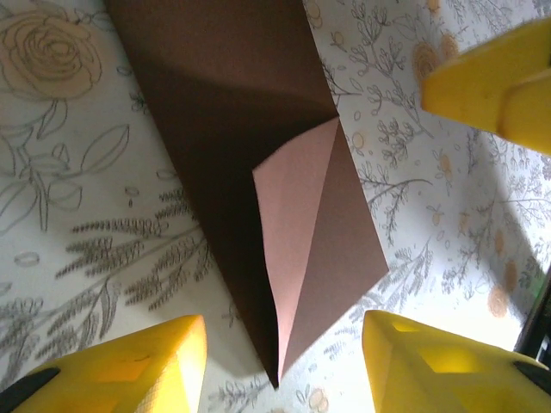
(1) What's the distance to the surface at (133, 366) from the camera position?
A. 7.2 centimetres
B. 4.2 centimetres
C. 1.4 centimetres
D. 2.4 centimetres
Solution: A.
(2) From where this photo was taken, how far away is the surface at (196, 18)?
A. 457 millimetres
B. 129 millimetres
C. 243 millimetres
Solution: B.
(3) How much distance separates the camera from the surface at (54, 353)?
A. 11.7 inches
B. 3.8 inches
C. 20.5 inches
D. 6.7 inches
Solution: B.
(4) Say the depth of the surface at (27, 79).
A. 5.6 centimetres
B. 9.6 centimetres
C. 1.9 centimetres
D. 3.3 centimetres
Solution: B.
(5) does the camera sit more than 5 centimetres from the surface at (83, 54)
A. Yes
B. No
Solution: A.
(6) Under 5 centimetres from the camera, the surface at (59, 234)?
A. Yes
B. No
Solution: B.
